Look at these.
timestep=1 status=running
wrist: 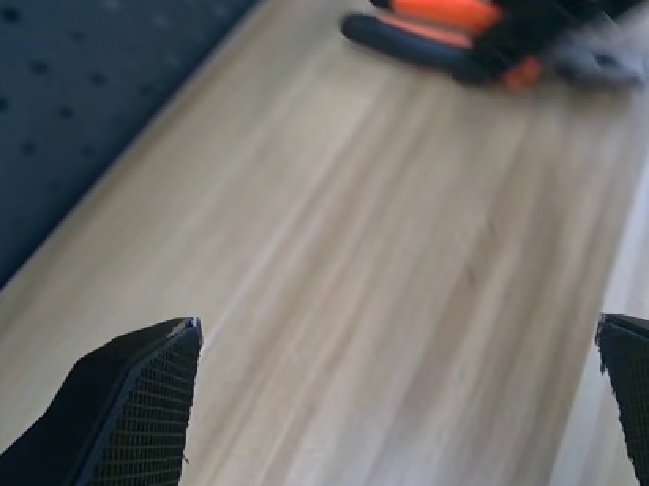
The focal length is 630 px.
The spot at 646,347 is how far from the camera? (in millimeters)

88 mm.

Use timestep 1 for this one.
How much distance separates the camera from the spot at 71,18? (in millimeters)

260 mm.

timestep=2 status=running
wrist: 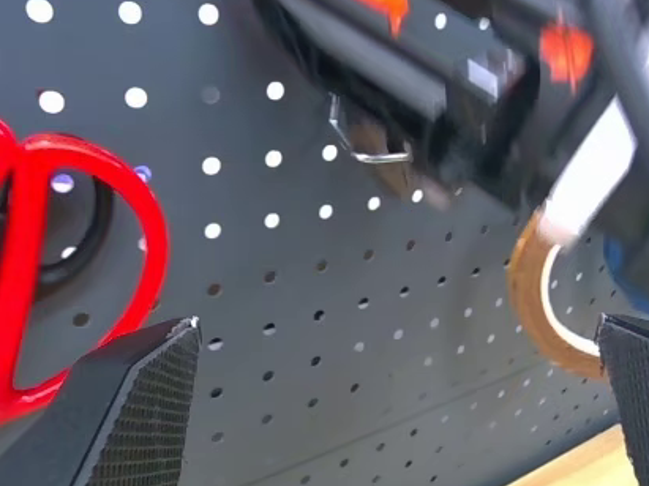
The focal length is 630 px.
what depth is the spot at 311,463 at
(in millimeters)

301 mm.

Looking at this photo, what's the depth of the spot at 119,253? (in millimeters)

201 mm.

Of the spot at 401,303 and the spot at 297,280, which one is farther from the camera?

The spot at 401,303.

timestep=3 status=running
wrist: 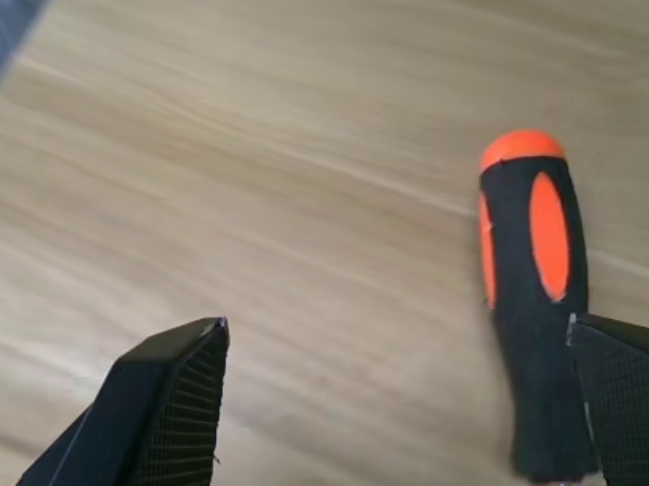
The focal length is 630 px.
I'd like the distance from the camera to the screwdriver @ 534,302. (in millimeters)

151 mm.

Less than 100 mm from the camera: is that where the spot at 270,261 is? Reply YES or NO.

NO.

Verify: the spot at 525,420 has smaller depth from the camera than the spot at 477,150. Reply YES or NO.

YES.

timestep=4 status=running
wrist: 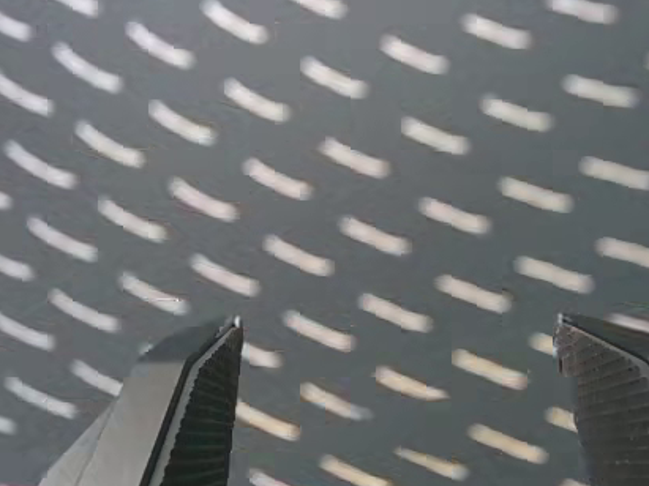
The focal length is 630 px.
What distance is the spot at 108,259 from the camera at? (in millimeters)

180 mm.

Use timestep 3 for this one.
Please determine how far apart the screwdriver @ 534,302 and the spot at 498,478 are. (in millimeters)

47 mm.

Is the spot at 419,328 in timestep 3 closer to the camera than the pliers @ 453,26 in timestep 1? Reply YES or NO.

YES.

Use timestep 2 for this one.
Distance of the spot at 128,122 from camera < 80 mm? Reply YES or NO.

NO.

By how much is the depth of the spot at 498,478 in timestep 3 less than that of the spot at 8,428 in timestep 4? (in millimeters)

29 mm.

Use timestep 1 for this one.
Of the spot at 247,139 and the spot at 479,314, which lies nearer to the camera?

The spot at 479,314.

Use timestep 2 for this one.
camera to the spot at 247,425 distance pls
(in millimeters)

266 mm.

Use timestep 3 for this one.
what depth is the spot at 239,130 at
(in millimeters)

198 mm.

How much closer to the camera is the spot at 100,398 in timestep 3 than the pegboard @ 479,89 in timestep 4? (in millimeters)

90 mm.

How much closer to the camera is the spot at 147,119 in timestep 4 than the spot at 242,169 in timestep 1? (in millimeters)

119 mm.

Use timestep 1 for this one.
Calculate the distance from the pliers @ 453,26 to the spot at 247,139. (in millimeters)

122 mm.

